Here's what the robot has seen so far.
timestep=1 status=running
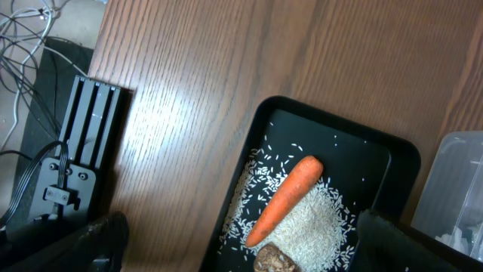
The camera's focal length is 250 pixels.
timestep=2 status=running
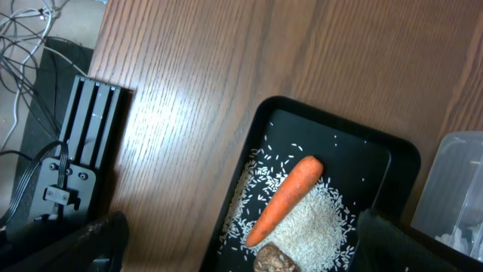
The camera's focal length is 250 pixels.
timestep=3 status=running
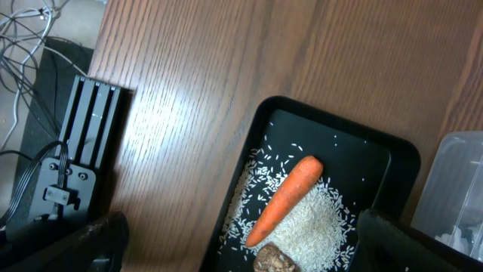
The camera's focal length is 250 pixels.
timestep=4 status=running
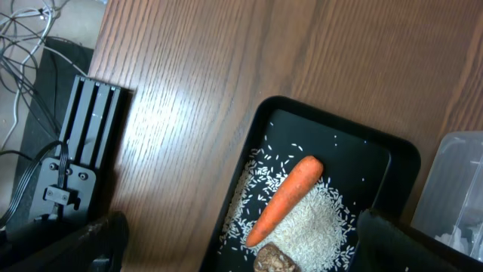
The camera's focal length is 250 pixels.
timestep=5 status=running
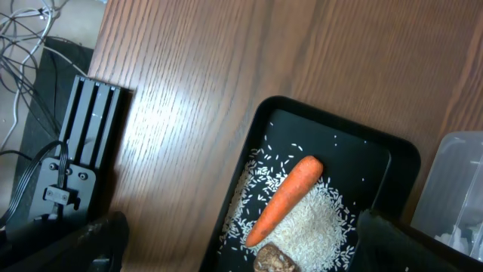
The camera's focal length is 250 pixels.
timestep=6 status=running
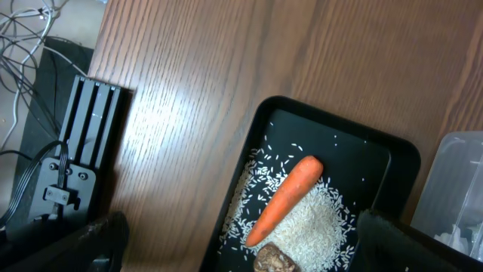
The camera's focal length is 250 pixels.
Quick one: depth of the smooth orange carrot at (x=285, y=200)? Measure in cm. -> 28.4
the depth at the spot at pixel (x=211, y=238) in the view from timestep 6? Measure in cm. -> 29.9
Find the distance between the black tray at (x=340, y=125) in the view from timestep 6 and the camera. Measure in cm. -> 28.6
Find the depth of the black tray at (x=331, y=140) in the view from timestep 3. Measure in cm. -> 29.9
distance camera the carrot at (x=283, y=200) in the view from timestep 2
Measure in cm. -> 28.4
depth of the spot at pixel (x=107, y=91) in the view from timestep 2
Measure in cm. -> 28.1
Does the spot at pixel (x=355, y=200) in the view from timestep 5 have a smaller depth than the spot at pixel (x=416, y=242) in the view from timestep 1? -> no
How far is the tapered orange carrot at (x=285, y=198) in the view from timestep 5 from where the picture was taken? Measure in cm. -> 28.3
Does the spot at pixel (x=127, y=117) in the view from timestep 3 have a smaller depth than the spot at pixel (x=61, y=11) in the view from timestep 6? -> yes
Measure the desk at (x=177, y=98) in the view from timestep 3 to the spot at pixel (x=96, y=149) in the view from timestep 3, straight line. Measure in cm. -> 11.1
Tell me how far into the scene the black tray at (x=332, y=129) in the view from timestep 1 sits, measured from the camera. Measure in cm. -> 29.8
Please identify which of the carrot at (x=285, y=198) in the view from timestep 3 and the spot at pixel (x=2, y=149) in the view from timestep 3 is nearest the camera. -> carrot at (x=285, y=198) in the view from timestep 3
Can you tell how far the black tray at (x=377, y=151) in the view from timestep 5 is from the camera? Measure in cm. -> 29.8
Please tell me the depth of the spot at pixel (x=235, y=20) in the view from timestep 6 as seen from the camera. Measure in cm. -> 29.8
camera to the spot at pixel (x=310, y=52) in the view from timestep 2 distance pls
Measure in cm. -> 29.6
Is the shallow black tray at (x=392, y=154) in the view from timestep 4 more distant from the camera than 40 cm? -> no
